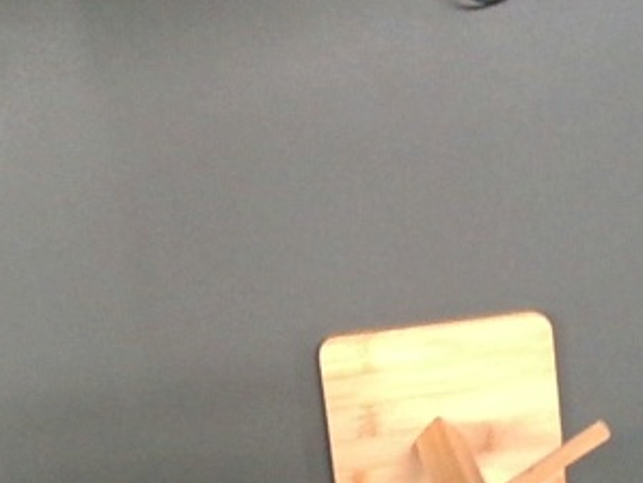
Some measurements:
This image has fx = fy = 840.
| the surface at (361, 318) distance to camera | 581 millimetres |
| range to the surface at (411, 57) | 559 millimetres |
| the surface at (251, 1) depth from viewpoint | 552 millimetres |
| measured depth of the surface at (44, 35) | 552 millimetres |
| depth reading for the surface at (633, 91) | 564 millimetres |
